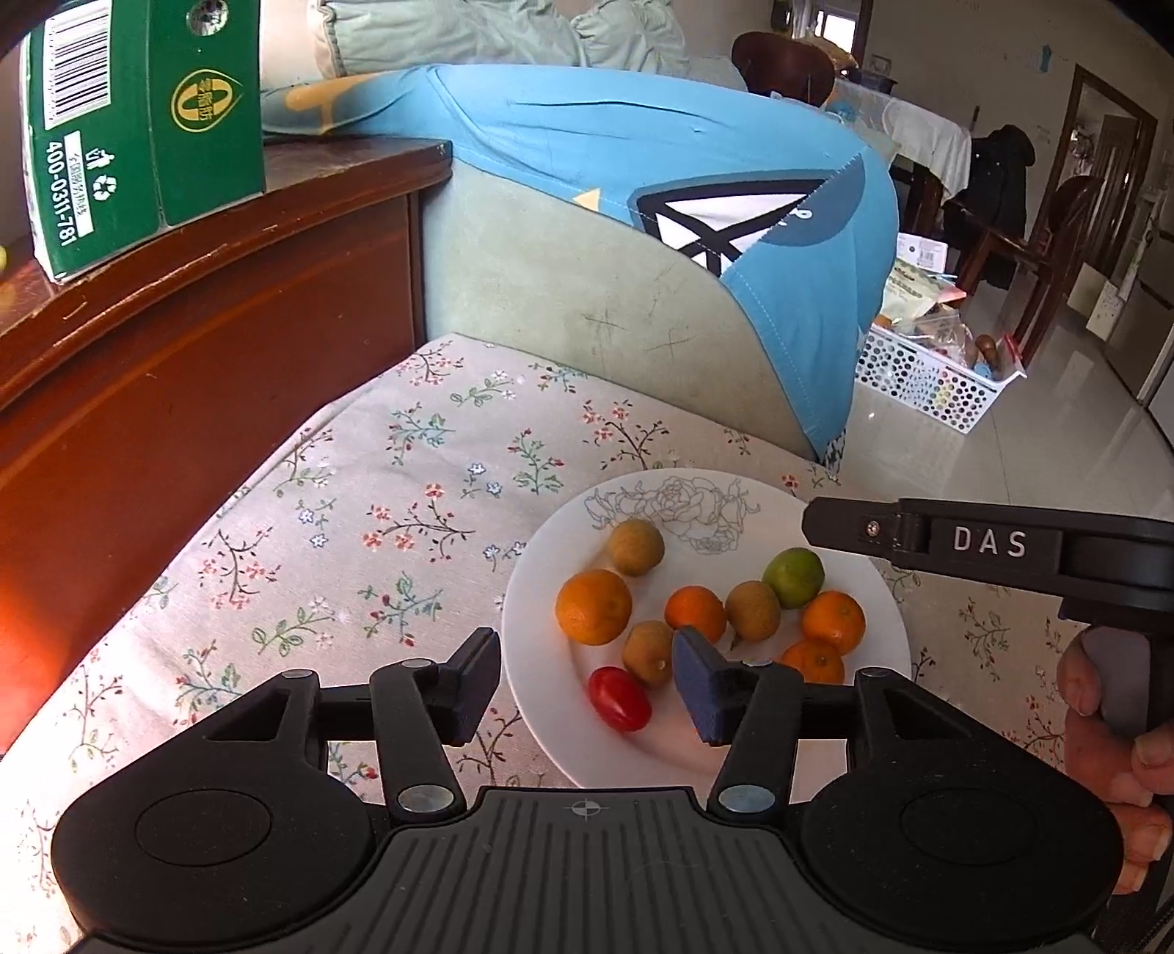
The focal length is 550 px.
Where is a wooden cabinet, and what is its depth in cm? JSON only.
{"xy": [184, 353], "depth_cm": 21.9}
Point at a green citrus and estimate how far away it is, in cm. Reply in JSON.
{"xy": [792, 577], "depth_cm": 25.2}
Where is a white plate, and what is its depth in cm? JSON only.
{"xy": [874, 585], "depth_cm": 27.0}
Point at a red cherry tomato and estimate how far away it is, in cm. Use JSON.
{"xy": [619, 698], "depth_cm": 21.4}
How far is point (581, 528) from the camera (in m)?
0.283
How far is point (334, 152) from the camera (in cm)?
28.6
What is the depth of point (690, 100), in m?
0.243
